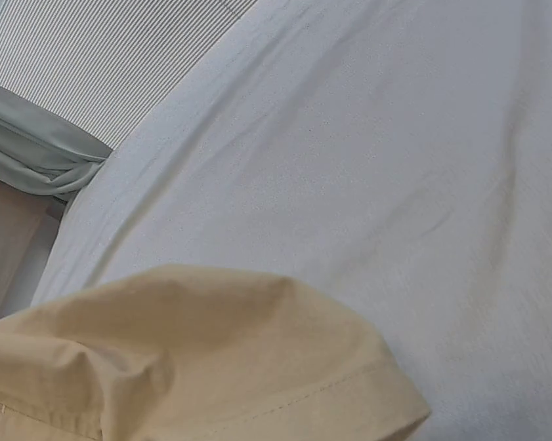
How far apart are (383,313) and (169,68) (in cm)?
122.1

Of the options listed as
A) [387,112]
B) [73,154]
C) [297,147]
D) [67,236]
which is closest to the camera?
[387,112]

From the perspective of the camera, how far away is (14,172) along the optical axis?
3.383 feet

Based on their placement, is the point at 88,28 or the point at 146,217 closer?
the point at 146,217

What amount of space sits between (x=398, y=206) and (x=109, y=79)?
1229 millimetres

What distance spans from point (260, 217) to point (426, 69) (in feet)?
0.704

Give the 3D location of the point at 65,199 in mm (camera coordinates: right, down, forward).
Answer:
(-877, -117, 1263)

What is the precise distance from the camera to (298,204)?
1.082 feet

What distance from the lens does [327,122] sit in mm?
373

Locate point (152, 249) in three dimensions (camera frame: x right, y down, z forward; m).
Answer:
(-0.180, 0.040, 0.481)

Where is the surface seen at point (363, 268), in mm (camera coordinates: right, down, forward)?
(62, 32, 247)

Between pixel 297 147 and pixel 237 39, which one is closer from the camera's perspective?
pixel 297 147

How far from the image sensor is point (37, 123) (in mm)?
1032

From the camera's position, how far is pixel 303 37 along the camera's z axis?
544mm

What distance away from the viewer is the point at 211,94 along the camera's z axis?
2.320 ft

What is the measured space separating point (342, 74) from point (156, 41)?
960 mm

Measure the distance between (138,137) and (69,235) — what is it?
0.386 m

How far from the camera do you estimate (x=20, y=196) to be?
3.593 feet

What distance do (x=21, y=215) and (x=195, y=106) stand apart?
86.9 centimetres

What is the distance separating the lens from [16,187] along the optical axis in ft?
3.482

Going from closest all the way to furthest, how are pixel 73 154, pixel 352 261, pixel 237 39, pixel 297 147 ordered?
1. pixel 352 261
2. pixel 297 147
3. pixel 237 39
4. pixel 73 154

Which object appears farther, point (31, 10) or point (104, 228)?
point (31, 10)

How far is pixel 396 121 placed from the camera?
12.09 inches
